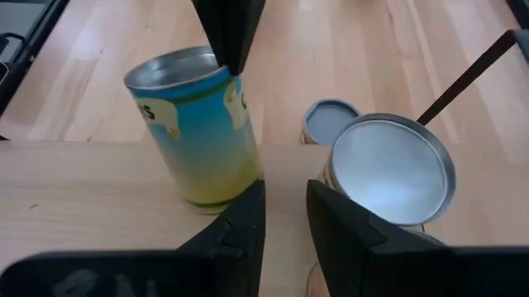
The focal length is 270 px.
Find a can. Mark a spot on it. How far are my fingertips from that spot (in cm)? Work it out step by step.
Where the fingertips would meet: pixel (289, 192), depth ≈ 10.9 cm
Can: pixel (188, 94), depth ≈ 13.8 cm
Ahead = object depth − fingertip depth = 13.8 − 10.9 = 2.9 cm
Right of the fingertips ≈ -4.9 cm
Down from the fingertips ≈ -4.6 cm
Total distance = √(ahead² + right² + down²) = √(2.9² + (-4.9)² + (-4.6)²) = 7.3 cm
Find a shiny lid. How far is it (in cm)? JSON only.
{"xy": [393, 170], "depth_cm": 15.1}
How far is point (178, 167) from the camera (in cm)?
17.2
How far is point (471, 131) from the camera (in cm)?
31.9
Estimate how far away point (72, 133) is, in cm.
32.0
